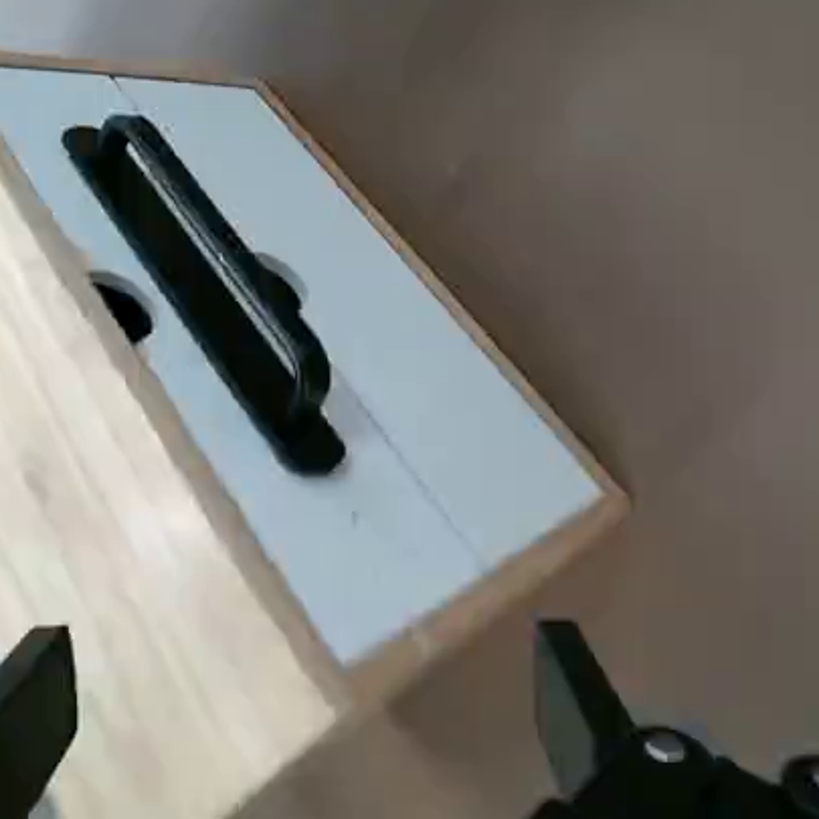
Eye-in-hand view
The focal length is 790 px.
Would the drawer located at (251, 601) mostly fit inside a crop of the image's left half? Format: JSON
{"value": "yes"}
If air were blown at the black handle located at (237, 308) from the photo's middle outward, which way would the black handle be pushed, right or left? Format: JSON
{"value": "left"}
